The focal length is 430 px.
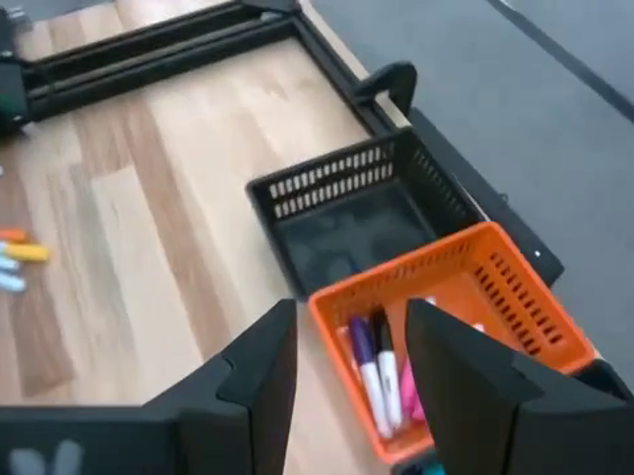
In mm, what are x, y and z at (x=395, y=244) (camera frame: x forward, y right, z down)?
(372, 68, 6)

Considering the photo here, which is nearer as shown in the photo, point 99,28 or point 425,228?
point 425,228

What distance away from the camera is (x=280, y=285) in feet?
1.164

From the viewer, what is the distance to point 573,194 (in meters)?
1.400

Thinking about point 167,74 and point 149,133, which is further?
point 167,74

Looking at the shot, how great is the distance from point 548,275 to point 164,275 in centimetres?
65.4

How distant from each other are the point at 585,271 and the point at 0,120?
1.414m

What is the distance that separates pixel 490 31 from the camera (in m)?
1.811

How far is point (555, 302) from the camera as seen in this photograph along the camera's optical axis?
28.6 centimetres

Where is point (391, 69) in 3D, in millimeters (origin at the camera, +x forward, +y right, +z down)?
(426, 74, -167)

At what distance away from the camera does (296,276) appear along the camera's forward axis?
346mm

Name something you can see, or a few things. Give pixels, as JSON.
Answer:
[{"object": "orange bin", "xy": [466, 317]}]

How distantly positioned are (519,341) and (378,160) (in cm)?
18.5

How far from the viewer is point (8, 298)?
35.0 centimetres

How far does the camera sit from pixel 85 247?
373 millimetres

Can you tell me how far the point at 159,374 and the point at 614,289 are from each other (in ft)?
4.410

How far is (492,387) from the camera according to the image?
0.212 feet

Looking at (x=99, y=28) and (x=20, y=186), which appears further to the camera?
(x=99, y=28)
